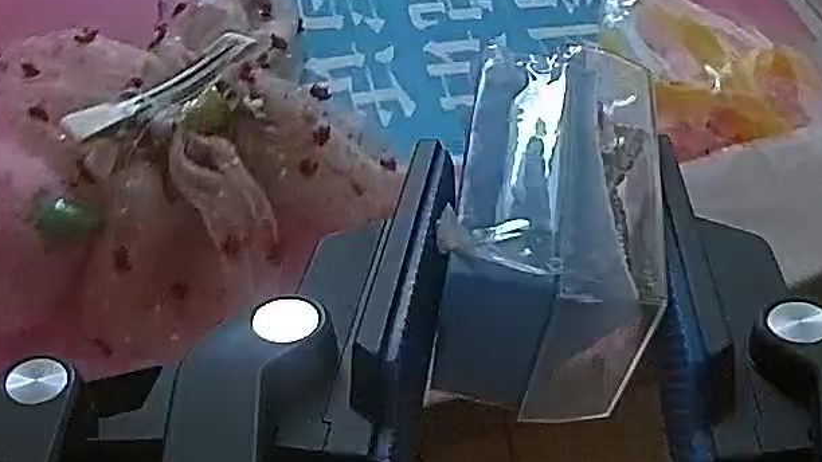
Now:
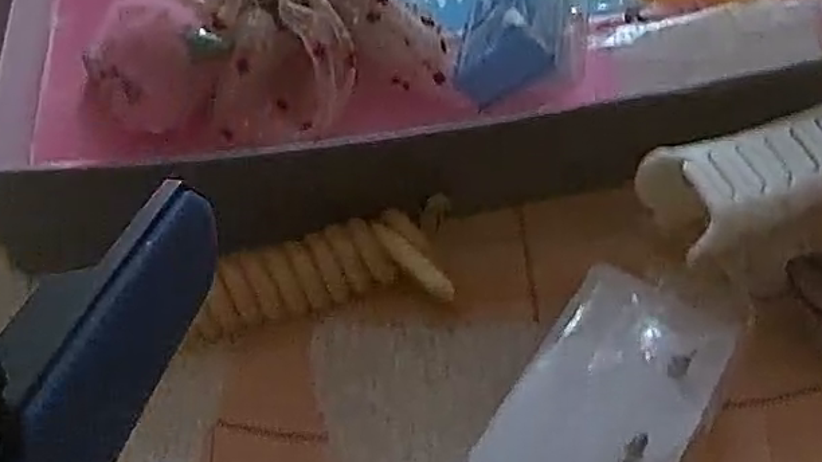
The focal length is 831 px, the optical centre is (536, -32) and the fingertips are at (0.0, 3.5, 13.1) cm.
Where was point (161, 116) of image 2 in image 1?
[11, 314]
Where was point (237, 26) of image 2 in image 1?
[110, 188]
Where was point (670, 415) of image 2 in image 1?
out of view
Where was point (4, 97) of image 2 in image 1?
out of view
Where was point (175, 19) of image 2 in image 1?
[21, 185]
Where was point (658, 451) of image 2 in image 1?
out of view
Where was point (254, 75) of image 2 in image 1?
[137, 270]
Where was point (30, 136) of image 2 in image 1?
out of view
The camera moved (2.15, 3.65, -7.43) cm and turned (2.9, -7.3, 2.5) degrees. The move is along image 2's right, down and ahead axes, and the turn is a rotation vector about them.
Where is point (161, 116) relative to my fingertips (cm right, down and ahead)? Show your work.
Match in image 1: (11, 314)
Lens distortion: too large to triangulate
Depth ≈ 20.3 cm
Right of the camera ≈ -10.0 cm
Down from the camera ≈ 3.9 cm
From the fingertips = (right, down, depth) − fingertips = (-10.0, 3.9, 20.3) − (0.0, 3.5, 13.1) = (-10.0, 0.4, 7.2) cm
Would closing now pinch that exact spot? no
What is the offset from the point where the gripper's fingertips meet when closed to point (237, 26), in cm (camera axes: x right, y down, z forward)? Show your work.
Match in image 1: (110, 188)
Lens distortion: too large to triangulate
Depth ≈ 21.8 cm
Right of the camera ≈ -8.2 cm
Down from the camera ≈ 1.6 cm
From the fingertips = (right, down, depth) − fingertips = (-8.2, 1.6, 21.8) − (0.0, 3.5, 13.1) = (-8.2, -1.9, 8.7) cm
Would closing now pinch that exact spot? no
